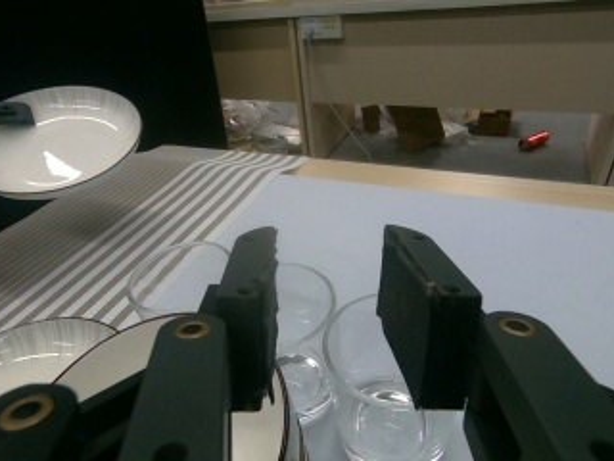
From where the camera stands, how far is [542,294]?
0.348 m

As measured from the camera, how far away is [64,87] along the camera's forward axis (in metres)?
0.493

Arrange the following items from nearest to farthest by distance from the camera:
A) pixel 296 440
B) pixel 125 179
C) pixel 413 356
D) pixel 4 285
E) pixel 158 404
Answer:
1. pixel 158 404
2. pixel 413 356
3. pixel 296 440
4. pixel 4 285
5. pixel 125 179

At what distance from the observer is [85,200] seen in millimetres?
572

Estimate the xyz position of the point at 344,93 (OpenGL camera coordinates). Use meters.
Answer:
(0.159, 0.589, -1.798)

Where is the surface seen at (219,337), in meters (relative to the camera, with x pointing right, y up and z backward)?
(-0.014, -0.017, -0.067)

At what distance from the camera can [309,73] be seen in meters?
1.808

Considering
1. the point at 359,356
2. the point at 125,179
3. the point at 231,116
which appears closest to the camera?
the point at 359,356

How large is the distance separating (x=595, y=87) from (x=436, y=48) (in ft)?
1.772

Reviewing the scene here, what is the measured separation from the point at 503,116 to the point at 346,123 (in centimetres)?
79.9

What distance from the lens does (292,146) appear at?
7.097 ft

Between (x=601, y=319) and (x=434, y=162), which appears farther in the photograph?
(x=434, y=162)

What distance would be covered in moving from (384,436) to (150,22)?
1247mm

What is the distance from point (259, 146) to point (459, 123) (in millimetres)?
1057

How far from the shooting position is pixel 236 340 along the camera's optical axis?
7.7 cm

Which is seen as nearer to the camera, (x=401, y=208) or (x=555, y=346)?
(x=555, y=346)

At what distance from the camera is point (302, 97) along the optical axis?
1861mm

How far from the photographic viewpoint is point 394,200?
489 mm

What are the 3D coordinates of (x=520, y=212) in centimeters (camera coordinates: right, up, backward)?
(22.3, 1.9, -44.4)

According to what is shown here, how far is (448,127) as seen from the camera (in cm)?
216.7

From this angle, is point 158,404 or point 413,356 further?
point 413,356

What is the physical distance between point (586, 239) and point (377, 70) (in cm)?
143.7

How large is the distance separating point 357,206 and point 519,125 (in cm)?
211.8
